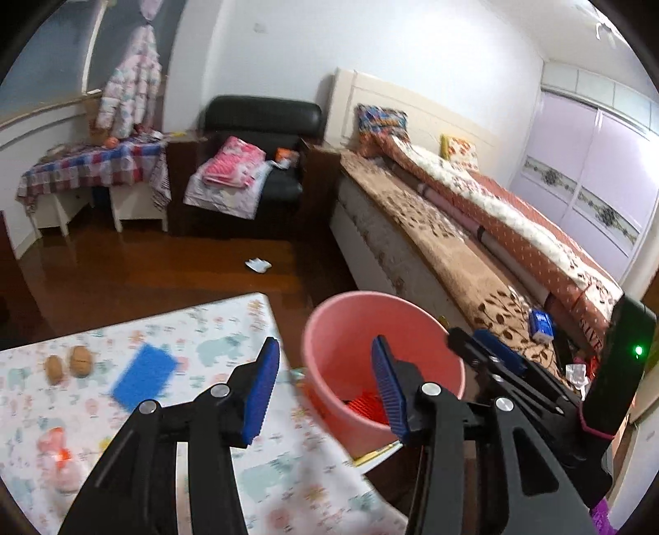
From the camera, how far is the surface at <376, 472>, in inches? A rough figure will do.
22 in
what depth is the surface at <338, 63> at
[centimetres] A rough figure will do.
137 cm
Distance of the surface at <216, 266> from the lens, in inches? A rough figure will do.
45 in
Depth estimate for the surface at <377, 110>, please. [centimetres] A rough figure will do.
148 cm
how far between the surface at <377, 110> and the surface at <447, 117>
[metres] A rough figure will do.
0.70 m
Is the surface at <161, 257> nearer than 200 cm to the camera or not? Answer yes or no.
yes
